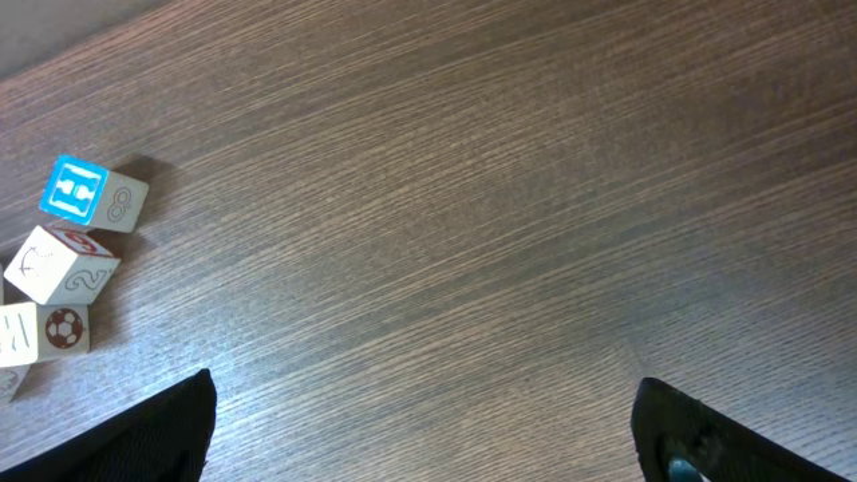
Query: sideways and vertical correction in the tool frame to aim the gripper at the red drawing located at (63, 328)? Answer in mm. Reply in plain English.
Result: In the gripper's own frame, pointing the fingers straight at the red drawing located at (63, 328) calls for a shift of 188 mm left and 63 mm down.
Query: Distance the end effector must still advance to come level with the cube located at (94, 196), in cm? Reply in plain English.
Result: The cube located at (94, 196) lies ahead of the gripper tips, along the gripper axis, by 13.2 cm.
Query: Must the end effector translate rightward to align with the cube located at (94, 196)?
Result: No
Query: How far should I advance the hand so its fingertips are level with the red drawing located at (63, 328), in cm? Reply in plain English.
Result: Along the gripper's pointing direction, the red drawing located at (63, 328) lies ahead of the fingertips by 11.0 cm.
